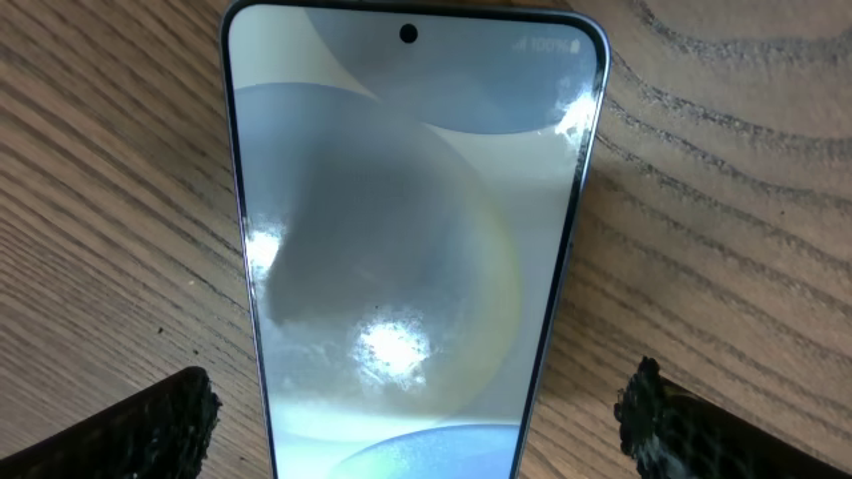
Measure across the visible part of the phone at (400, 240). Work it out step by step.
True span ≈ 7.5 cm
Edge pixels: (242, 240), (570, 240)
Span in the image = 570 - 242 = 328 px
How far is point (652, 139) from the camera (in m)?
0.09
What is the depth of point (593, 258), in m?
0.11
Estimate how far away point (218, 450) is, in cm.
14.5
